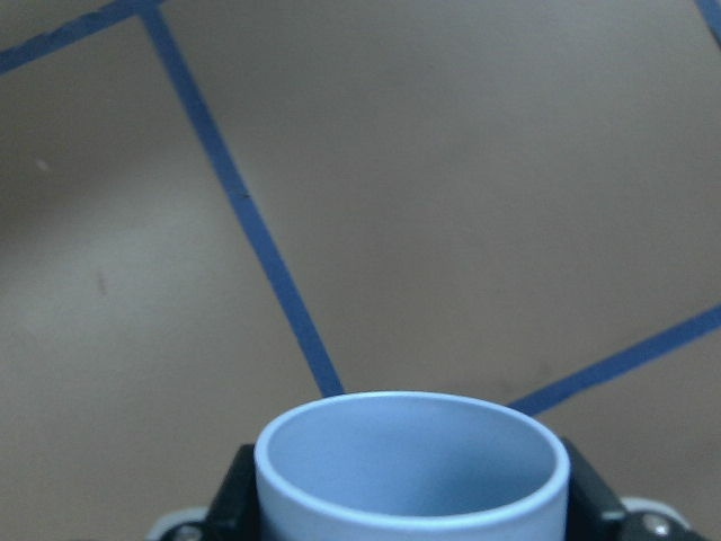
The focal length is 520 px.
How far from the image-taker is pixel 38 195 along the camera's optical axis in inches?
9.26

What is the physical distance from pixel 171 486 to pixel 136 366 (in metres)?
0.056

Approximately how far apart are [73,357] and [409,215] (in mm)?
164

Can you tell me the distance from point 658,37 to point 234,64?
0.652 feet

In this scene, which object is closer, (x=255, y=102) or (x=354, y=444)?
(x=354, y=444)

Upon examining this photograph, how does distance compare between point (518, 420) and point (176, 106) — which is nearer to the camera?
point (518, 420)

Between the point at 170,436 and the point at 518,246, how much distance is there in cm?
18.0

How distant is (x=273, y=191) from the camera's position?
23.8 cm

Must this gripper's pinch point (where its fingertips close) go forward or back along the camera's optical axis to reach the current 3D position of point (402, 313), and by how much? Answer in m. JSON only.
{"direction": "forward", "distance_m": 0.079}

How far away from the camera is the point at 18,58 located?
236 millimetres

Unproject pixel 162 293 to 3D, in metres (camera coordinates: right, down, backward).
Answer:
(-0.090, 0.010, -0.236)

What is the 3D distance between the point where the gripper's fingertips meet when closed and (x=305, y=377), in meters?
0.086

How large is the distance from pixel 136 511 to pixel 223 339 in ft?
0.281

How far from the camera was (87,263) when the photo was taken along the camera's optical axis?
235 millimetres

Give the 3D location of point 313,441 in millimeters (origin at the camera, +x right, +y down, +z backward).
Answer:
(-15, 52, -161)

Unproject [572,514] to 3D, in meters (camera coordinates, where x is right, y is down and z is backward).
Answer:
(0.044, 0.051, -0.109)

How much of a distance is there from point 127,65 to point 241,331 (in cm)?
13.2

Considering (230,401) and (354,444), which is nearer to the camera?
(354,444)

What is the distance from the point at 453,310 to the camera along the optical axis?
240 millimetres

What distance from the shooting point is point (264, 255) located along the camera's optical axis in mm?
238

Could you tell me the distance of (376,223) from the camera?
24.0 cm

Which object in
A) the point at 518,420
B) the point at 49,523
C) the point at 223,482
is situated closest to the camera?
the point at 223,482

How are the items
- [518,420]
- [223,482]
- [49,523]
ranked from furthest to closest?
1. [49,523]
2. [518,420]
3. [223,482]

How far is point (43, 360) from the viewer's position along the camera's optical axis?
234mm

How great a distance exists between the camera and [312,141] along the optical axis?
0.785 ft

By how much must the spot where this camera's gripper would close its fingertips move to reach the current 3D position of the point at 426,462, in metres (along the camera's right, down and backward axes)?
(0.008, 0.002, -0.003)

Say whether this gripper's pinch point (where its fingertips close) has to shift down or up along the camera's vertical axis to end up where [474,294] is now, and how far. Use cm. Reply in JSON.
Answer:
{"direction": "up", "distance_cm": 4.8}
